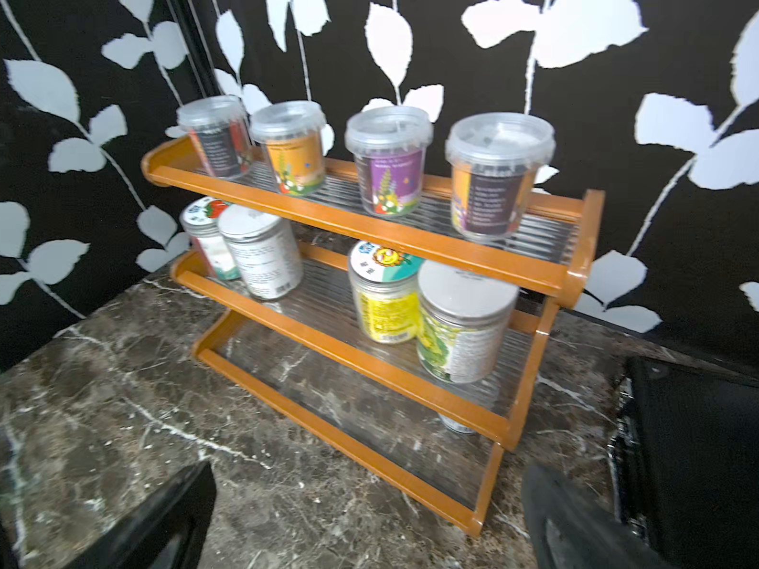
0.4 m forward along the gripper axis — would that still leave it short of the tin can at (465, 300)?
no
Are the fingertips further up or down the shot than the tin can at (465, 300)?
down
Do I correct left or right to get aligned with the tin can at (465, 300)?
right
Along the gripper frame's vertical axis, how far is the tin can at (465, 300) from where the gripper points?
0.032 m down
